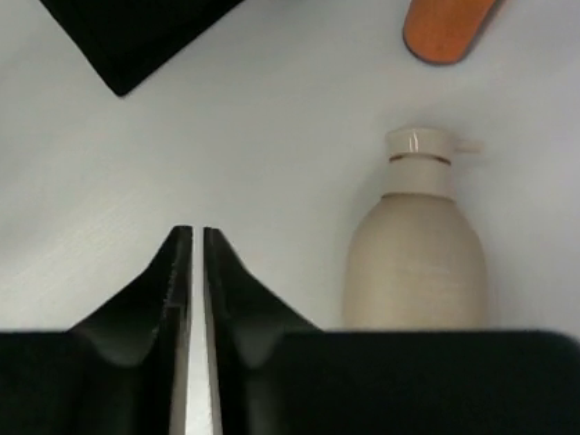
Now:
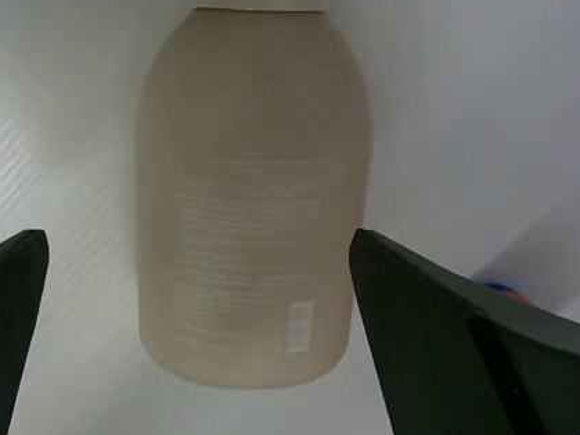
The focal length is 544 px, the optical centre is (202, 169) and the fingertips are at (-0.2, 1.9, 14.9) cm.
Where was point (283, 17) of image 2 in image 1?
[428, 199]
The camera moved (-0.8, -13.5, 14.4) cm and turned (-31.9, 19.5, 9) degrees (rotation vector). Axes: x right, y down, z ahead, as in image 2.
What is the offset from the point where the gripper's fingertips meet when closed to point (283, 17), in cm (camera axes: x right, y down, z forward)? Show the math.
In image 1: (428, 199)
Lens distortion: small
With the camera's turn undone = (428, 199) rotated by (31.9, -19.5, -9) degrees = (221, -145)
Shift in y = -145 - 17 = -162 px
Pixels from centre = -145 - 169 = -314 px
Depth = (focal length * move down - pixels from centre * move ahead) / shift = (544 * (-13.5) - (-314) * 14.4) / (-162) = (-7344 - (-4521.6)) / (-162) = -2822.4 / (-162) = 17.4 cm
Right of the camera = (x - centre x) * depth / focal length = (283 - 202) * 17.4 / 544 = 2.6 cm
Down from the camera = (y - centre y) * depth / focal length = (17 - 169) * 17.4 / 544 = -4.9 cm
Offset = (right, down, depth) - fingertips = (2.6, -4.9, 17.4) - (-0.2, 1.9, 14.9) = (2.8, -6.8, 2.5) cm
Is that point where the fingertips would close? no
